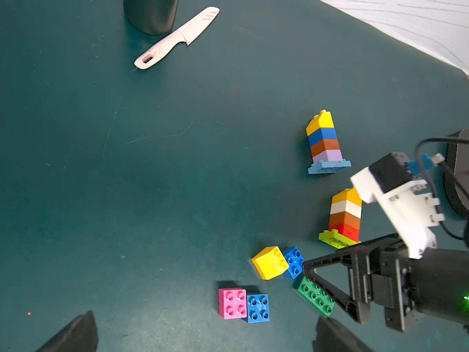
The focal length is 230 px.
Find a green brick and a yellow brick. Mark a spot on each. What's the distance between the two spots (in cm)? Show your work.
Green brick: pixel (307, 289), depth ≈ 32.8 cm
Yellow brick: pixel (270, 263), depth ≈ 31.2 cm
Difference in the image plane ≈ 6.8 cm
Depth difference = 32.8 − 31.2 = 1.6 cm
Total distance = √(difference in the image plane² + depth difference²) = √(6.8² + 1.6²) = 7.0 cm
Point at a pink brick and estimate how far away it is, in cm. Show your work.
Pixel: (231, 296)
Edge pixels: (219, 304), (246, 303)
Size in the image = √((246 − 219)² + (304 − 303)²) = 27 px
Physical size ≈ 3.5 cm
Distance from the camera = focal length × physical size / size in the image = 230 × 3.5 / 27 = 29.8 cm
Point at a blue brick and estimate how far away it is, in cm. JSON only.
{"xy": [256, 300], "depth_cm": 30.5}
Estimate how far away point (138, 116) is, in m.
0.33
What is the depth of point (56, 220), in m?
0.27
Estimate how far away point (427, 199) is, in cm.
21.2
